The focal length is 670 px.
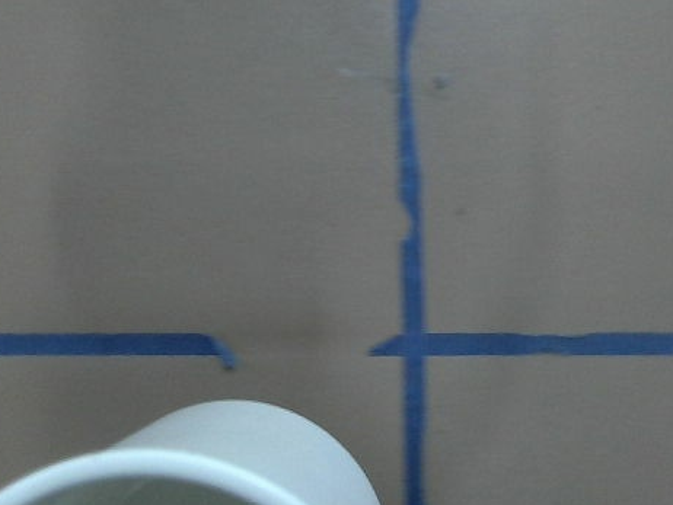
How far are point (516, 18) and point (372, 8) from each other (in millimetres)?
61

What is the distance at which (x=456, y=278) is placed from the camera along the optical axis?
0.950 ft

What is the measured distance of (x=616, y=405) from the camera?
0.952ft

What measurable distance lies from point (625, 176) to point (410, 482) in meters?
0.160

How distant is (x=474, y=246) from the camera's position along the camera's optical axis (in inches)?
11.38

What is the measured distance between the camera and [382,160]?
0.289 meters

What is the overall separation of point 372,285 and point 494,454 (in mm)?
90

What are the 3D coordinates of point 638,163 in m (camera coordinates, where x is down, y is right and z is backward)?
(-0.038, 0.128, -0.286)

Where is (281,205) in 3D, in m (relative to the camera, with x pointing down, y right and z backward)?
(-0.020, -0.024, -0.291)

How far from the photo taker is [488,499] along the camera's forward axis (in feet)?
0.959

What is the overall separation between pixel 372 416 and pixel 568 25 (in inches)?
7.35

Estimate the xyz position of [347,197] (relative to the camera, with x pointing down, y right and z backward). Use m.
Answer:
(-0.024, 0.005, -0.290)

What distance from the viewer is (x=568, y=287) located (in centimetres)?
28.9

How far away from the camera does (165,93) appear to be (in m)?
0.290

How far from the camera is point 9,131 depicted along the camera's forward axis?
0.959 ft

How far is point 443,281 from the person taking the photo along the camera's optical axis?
0.951 ft

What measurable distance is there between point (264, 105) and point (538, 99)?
0.382 feet

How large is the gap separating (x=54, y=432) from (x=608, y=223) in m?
0.257
